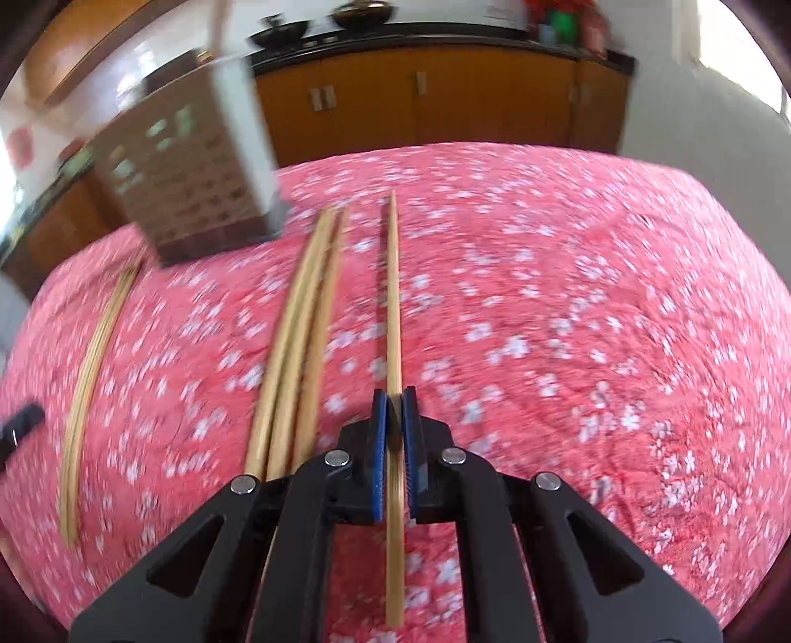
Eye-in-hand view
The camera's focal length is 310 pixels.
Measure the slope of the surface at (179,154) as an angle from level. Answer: 85°.
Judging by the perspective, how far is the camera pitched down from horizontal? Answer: 53°.
